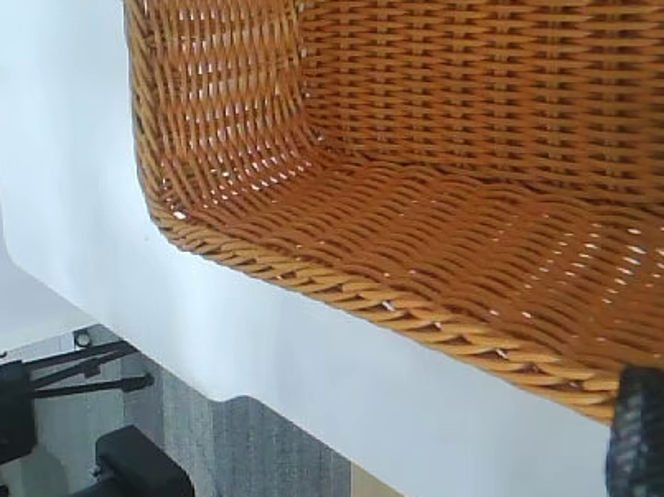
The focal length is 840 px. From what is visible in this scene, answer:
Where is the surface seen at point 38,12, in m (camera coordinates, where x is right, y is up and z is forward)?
(-0.217, 0.175, 0.613)

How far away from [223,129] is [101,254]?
0.253 meters

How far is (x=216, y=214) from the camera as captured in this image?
372 millimetres

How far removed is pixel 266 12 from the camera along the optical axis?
1.276 ft

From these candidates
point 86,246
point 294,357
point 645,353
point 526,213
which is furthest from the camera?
point 86,246

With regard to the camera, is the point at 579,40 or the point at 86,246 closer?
the point at 579,40

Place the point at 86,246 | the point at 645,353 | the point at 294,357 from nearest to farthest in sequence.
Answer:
the point at 645,353, the point at 294,357, the point at 86,246

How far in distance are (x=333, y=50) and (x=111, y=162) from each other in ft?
0.812

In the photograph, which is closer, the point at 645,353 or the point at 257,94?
the point at 645,353

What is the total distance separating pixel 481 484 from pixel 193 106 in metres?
0.210

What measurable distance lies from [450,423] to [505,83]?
6.02 inches

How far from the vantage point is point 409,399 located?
1.296 ft

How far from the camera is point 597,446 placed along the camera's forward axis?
0.325 m

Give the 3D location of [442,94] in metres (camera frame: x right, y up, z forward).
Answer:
(0.045, 0.062, 0.340)

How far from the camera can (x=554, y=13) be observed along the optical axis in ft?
0.974

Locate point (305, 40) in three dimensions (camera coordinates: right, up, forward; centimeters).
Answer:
(-1.2, 9.8, 39.2)

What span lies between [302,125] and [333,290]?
0.131 m

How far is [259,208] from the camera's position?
1.222ft

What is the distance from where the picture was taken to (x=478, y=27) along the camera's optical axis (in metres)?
0.321

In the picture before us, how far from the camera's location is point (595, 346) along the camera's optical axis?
0.235 m

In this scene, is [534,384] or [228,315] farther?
[228,315]

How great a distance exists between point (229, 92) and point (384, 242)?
12.5cm

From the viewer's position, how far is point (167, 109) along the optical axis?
378mm
